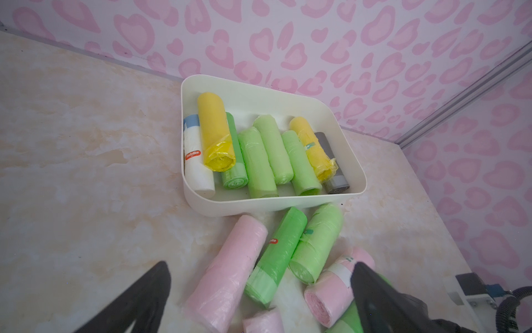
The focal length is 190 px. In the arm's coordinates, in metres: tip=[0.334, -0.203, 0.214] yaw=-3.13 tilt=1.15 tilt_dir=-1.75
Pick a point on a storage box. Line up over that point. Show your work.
Storage box: at (250, 101)
Spot straight below the gripper: (207, 295)
Offset right in the image ~ 0.039 m
Offset up in the image ~ 0.355 m
Image right, in the arm's axes = (cos(yaw), sin(yaw)) = (cos(-3.13), sin(-3.13)) = (-1.000, -0.012)
Image up, in the arm's axes = (-sin(yaw), cos(yaw)) = (0.012, -1.000)
Move = offset right * image right + offset up * image up = 0.039 * (-1.000, -0.012) + 0.355 * (0.012, -1.000) = (-0.035, -0.355) m
Target = tip + move = (0.334, -0.203) + (-0.035, -0.355) = (0.299, -0.558) m
Length of the move = sqrt((-0.035)**2 + (-0.355)**2) = 0.357 m
Lined up to begin with (within 0.02 m)? 0.357 >= 0.02, so no
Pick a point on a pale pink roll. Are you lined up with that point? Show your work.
Pale pink roll: at (329, 297)
Spot straight below the gripper: (207, 295)
Offset right in the image ~ 0.170 m
Offset up in the image ~ 0.000 m
Image right, in the arm's axes = (cos(yaw), sin(yaw)) = (cos(-3.13), sin(-3.13)) = (-1.000, -0.012)
Image up, in the arm's axes = (-sin(yaw), cos(yaw)) = (0.012, -1.000)
Move = offset right * image right + offset up * image up = 0.170 * (-1.000, -0.012) + 0.000 * (0.012, -1.000) = (-0.170, -0.002) m
Target = tip + move = (0.334, -0.203) + (-0.170, -0.002) = (0.164, -0.205) m
Length of the move = sqrt((-0.170)**2 + (-0.002)**2) = 0.170 m
Lined up (within 0.02 m)? 0.170 >= 0.02, so no
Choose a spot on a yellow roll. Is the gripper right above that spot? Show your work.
Yellow roll: at (217, 142)
Spot straight below the gripper: (207, 295)
Offset right in the image ~ -0.022 m (as if seen from straight overhead; perspective puts the point's pixel right of the landing spot)
Offset up in the image ~ 0.173 m
Image right, in the arm's axes = (cos(yaw), sin(yaw)) = (cos(-3.13), sin(-3.13)) = (-1.000, -0.012)
Image up, in the arm's axes = (-sin(yaw), cos(yaw)) = (0.012, -1.000)
Move = offset right * image right + offset up * image up = -0.022 * (-1.000, -0.012) + 0.173 * (0.012, -1.000) = (0.024, -0.173) m
Target = tip + move = (0.334, -0.203) + (0.024, -0.173) = (0.358, -0.376) m
Length of the move = sqrt(0.024**2 + (-0.173)**2) = 0.175 m
Lined up (within 0.02 m)? 0.175 >= 0.02, so no
